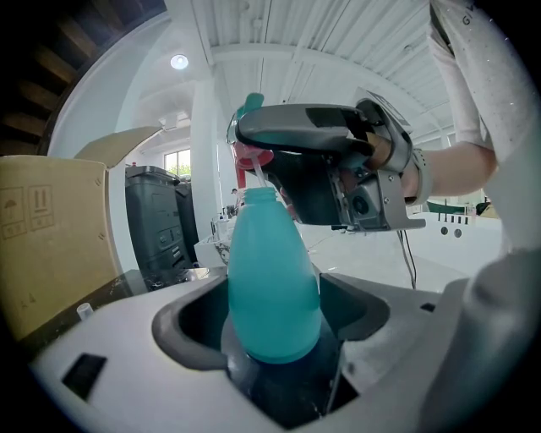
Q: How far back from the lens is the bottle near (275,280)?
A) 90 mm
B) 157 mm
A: A
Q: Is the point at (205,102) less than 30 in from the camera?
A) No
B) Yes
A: A
